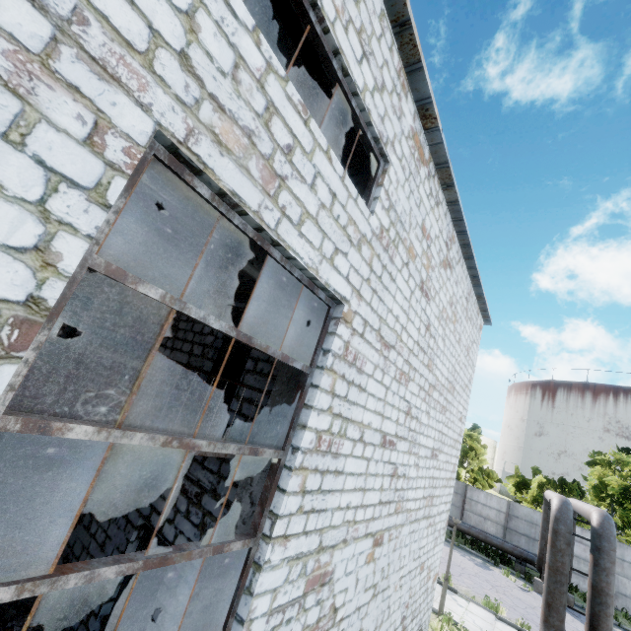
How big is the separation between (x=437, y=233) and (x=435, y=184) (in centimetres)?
106

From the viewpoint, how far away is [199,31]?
7.82 feet

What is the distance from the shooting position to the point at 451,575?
1466cm

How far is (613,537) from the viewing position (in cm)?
950

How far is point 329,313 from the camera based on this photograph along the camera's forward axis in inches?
172

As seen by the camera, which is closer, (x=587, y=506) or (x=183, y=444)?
(x=183, y=444)

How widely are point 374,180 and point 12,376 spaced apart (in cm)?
481

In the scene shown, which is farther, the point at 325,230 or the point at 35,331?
the point at 325,230

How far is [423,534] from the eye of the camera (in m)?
8.80

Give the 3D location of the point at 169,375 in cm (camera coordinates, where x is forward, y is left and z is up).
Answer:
(727, 337, -137)

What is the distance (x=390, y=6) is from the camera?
176 inches

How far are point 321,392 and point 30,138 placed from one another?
11.6ft

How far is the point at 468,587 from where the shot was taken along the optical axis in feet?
49.4

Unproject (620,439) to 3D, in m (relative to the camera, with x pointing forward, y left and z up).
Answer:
(65.69, -63.53, -25.76)

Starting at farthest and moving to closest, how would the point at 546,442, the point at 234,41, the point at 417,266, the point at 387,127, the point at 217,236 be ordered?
the point at 546,442, the point at 417,266, the point at 387,127, the point at 217,236, the point at 234,41

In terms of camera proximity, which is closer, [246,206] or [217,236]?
[246,206]

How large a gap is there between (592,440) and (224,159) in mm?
94367

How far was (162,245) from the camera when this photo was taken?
10.4 metres

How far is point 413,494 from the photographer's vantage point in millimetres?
7730

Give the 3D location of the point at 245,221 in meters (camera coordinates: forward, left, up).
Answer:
(3.07, 0.69, 0.92)

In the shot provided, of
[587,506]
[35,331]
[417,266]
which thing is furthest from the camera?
[587,506]

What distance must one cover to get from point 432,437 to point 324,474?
5322 millimetres

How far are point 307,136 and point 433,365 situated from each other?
641 cm
